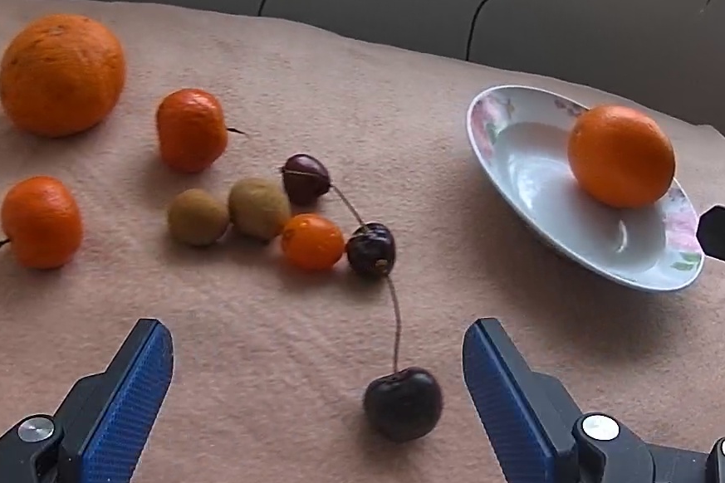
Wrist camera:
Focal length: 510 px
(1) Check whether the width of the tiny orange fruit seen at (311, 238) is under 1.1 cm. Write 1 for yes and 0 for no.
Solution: 0
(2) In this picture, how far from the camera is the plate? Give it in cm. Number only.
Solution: 32.2
